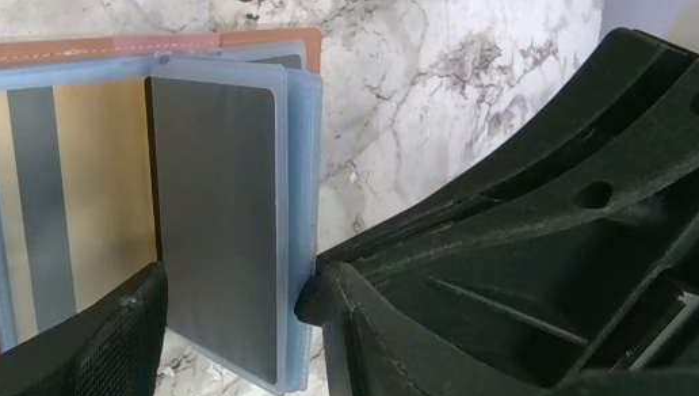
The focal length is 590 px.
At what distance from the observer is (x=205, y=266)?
0.17m

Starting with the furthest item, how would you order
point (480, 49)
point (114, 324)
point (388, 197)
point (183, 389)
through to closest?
point (480, 49) → point (388, 197) → point (183, 389) → point (114, 324)

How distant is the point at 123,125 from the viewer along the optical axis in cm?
16.8

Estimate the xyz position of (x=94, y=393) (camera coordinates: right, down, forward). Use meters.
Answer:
(-0.037, 0.028, 0.080)

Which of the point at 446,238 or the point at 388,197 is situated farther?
the point at 388,197

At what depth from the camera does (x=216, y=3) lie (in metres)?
0.20

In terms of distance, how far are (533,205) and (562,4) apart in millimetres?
444

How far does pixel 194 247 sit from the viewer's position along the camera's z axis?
17.6 centimetres

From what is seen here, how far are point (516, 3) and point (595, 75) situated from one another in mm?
300

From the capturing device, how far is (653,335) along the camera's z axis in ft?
0.54

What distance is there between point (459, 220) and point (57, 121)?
0.11m

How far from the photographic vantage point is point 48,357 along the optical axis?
0.08 m

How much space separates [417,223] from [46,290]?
106 millimetres

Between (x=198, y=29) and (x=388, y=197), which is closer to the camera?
(x=198, y=29)

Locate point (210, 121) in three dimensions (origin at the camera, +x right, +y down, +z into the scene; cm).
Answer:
(-3.9, -2.1, 15.9)

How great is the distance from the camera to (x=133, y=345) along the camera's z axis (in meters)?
0.10

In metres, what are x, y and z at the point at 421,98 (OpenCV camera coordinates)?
(0.040, -0.058, 0.349)

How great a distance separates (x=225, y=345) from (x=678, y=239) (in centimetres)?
12.6

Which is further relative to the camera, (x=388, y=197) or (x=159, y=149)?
(x=388, y=197)

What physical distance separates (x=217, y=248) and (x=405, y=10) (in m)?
0.20

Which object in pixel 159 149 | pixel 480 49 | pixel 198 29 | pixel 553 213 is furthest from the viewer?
pixel 480 49

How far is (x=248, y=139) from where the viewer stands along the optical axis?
0.15 meters

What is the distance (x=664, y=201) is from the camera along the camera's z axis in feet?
0.53
